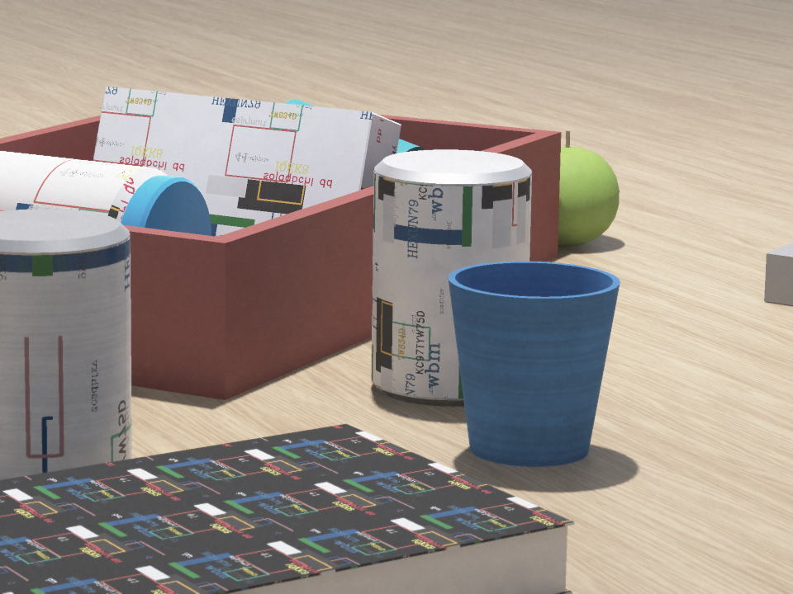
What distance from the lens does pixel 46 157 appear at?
1.380m

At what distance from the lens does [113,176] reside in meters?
1.342

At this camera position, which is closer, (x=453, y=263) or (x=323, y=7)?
(x=453, y=263)

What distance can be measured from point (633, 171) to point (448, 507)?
0.897 meters

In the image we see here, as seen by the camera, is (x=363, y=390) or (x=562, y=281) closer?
(x=562, y=281)

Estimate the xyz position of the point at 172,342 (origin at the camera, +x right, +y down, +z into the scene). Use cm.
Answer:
(-10.5, 2.2, 122.6)

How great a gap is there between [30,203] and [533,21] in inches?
55.69

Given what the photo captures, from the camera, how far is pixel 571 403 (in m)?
1.114

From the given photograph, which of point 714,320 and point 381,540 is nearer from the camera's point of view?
point 381,540

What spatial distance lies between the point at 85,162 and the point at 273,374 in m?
0.186

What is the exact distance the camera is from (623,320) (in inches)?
54.70

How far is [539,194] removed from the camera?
1.514 meters

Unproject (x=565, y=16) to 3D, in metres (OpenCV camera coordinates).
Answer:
(0.178, -0.297, 2.749)

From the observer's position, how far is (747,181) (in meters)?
1.803

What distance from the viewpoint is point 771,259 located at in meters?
1.430

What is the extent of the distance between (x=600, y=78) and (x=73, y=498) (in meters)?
1.379

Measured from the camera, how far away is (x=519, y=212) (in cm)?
120.6

